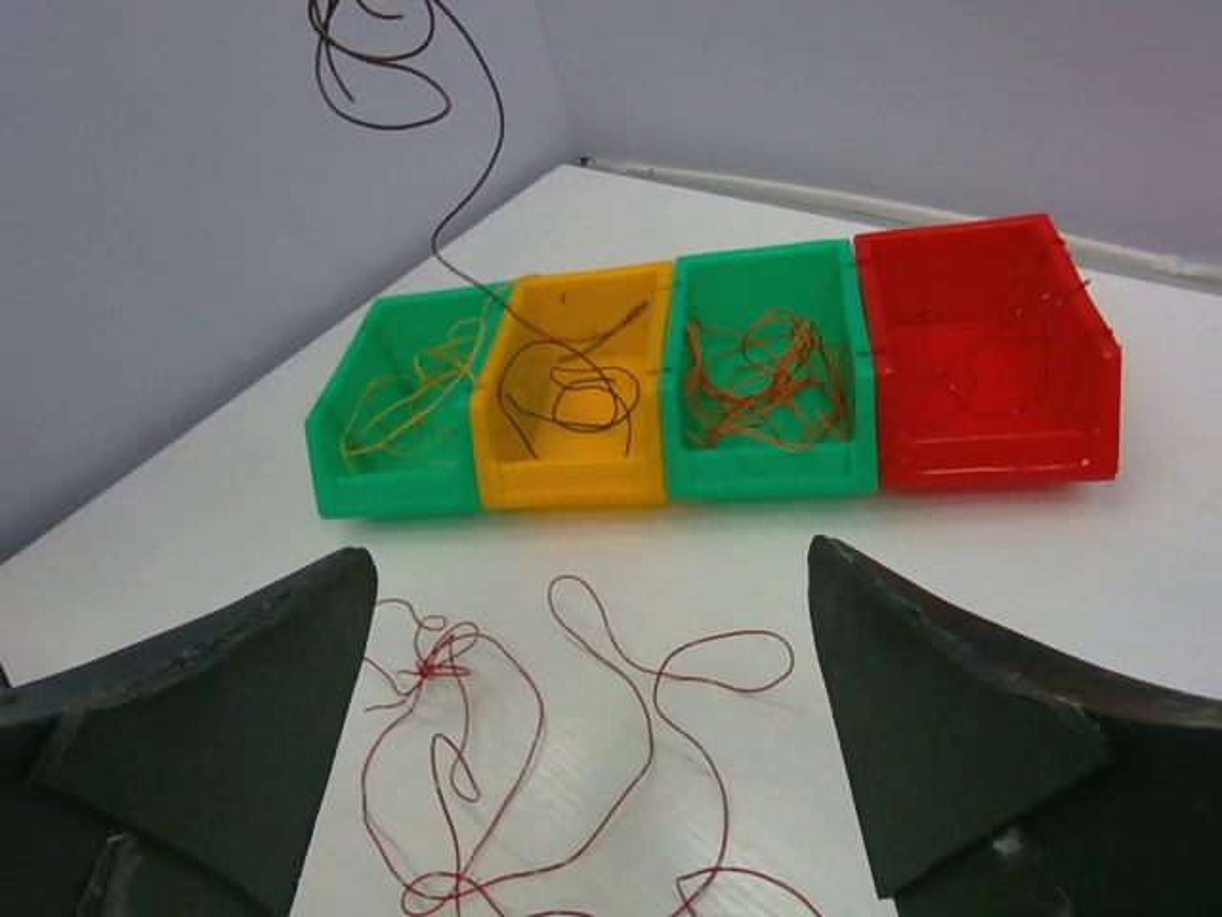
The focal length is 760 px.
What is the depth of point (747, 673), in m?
0.389
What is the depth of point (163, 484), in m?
0.620
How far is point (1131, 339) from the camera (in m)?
0.485
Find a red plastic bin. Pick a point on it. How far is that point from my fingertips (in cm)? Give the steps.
Where the fingertips would meet: at (588, 561), depth ≈ 14.9 cm
Red plastic bin: at (995, 348), depth ≈ 50.0 cm
Forward = object depth - fingertip depth = 50.0 - 14.9 = 35.1 cm
Right of the fingertips ≈ 25.9 cm
Down from the fingertips ≈ -9.6 cm
Distance = √(forward² + right² + down²) = √(35.1² + 25.9² + (-9.6)²) = 44.7 cm
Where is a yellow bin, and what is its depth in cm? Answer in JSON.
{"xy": [566, 425], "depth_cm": 54.1}
